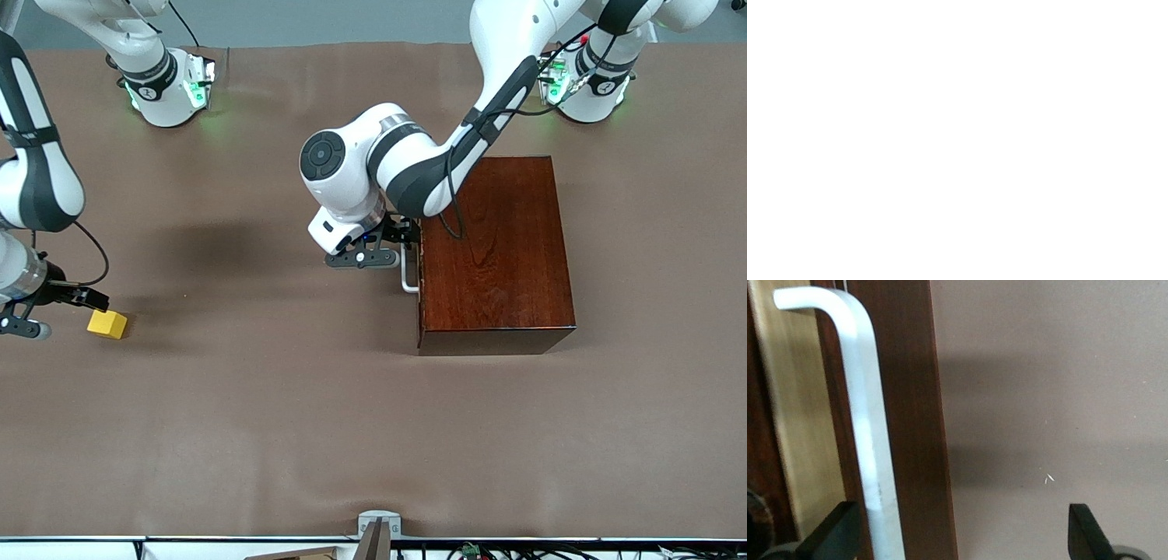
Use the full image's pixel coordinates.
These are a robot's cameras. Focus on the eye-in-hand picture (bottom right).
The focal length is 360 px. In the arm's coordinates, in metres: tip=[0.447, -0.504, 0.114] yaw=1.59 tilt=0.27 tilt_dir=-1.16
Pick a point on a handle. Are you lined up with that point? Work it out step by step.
Handle: pixel (868, 440)
Spot straight below the gripper: (1012, 437)
Gap right in the picture ≈ -0.025 m
Gap up in the picture ≈ 0.048 m
Picture right, in the arm's axes = (cos(yaw), sin(yaw)) = (cos(1.59), sin(1.59)) = (-0.019, 1.000)
Picture up, in the arm's axes = (-sin(yaw), cos(yaw)) = (-1.000, -0.019)
Move = gap right × picture right + gap up × picture up = -0.025 × (-0.019, 1.000) + 0.048 × (-1.000, -0.019) = (-0.048, -0.026) m
New position = tip + move = (0.447, -0.504) + (-0.048, -0.026) = (0.399, -0.530) m
Distance to move = √((-0.048)² + (-0.026)²) = 0.055 m
Lined up (within 0.02 m)? 0.055 ≥ 0.02, so no
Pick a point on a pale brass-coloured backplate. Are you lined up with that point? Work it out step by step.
Pale brass-coloured backplate: pixel (786, 395)
Spot straight below the gripper: (1012, 437)
Gap right in the picture ≈ -0.055 m
Gap up in the picture ≈ 0.066 m
Picture right, in the arm's axes = (cos(yaw), sin(yaw)) = (cos(1.59), sin(1.59)) = (-0.019, 1.000)
Picture up, in the arm's axes = (-sin(yaw), cos(yaw)) = (-1.000, -0.019)
Move = gap right × picture right + gap up × picture up = -0.055 × (-0.019, 1.000) + 0.066 × (-1.000, -0.019) = (-0.065, -0.056) m
New position = tip + move = (0.447, -0.504) + (-0.065, -0.056) = (0.382, -0.560) m
Distance to move = √((-0.065)² + (-0.056)²) = 0.086 m
Lined up (within 0.02 m)? 0.086 ≥ 0.02, so no
